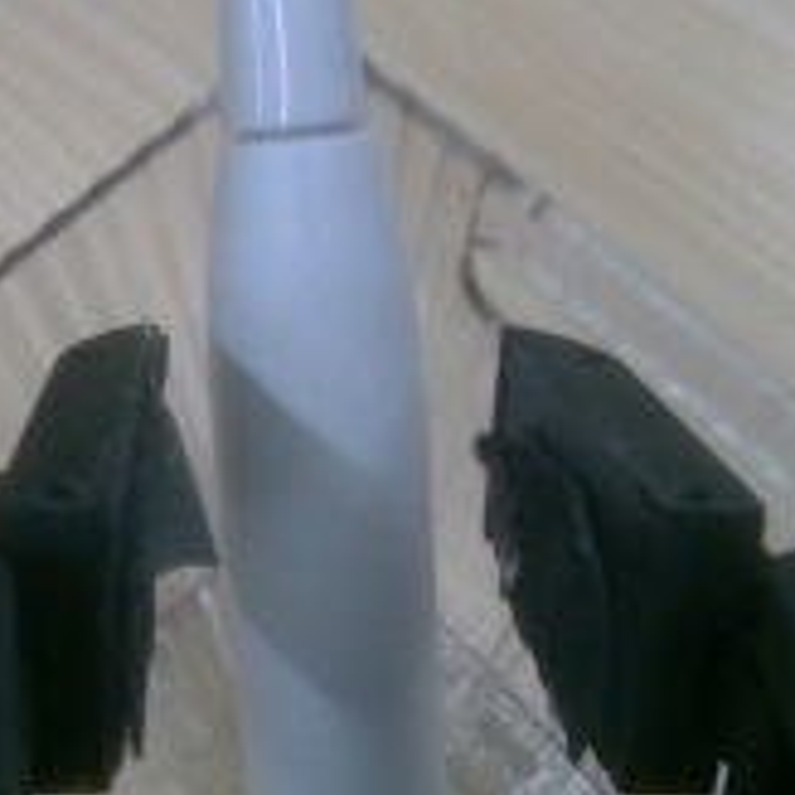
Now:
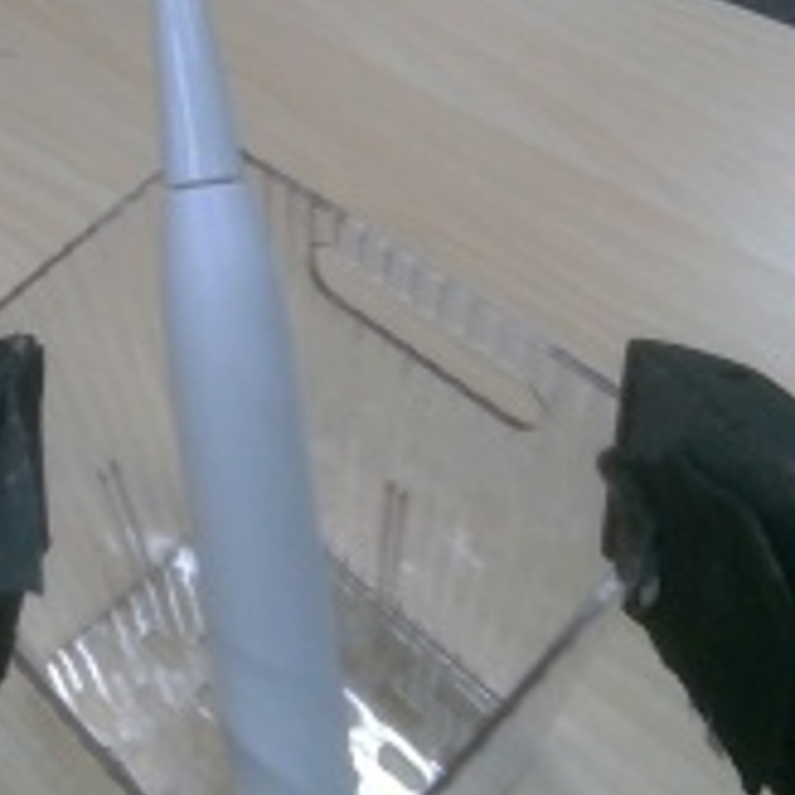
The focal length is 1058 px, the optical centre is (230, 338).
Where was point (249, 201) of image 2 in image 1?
[373, 158]
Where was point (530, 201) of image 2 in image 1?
[718, 92]
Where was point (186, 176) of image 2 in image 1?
[274, 118]
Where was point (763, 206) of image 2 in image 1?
out of view
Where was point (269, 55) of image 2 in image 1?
out of view
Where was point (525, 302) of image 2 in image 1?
[706, 242]
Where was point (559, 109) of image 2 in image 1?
out of view
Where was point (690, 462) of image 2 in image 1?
on the gripper
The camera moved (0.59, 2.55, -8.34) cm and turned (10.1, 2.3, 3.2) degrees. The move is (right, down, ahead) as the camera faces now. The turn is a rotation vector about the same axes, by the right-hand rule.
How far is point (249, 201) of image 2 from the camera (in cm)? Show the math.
Match in image 1: (373, 158)
Lens distortion: small
Without the rotation = (373, 158) rotated by (-10.1, -2.3, -3.2) degrees = (323, 340)
Shift in y = 340 - 201 = 139 px
Pixels from centre = 340 - 338 = 2 px
Depth = (focal length * move down - pixels from centre * move ahead) / shift = (1058 * 2.55 - 2 * (-8.34)) / 139 = (2697.9 - (-16.68)) / 139 = 2714.58 / 139 = 19.5 cm
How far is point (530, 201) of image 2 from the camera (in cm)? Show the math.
Match in image 1: (718, 92)
Lens distortion: small
Without the rotation = (718, 92) rotated by (-10.1, -2.3, -3.2) degrees = (647, 261)
Shift in x = 647 - 530 = 117 px
Pixels from centre = 647 - 230 = 417 px
Depth = (focal length * move right - pixels from centre * move ahead) / shift = (1058 * 0.59 - 417 * (-8.34)) / 117 = (624.22 - (-3477.78)) / 117 = 4102 / 117 = 35.1 cm
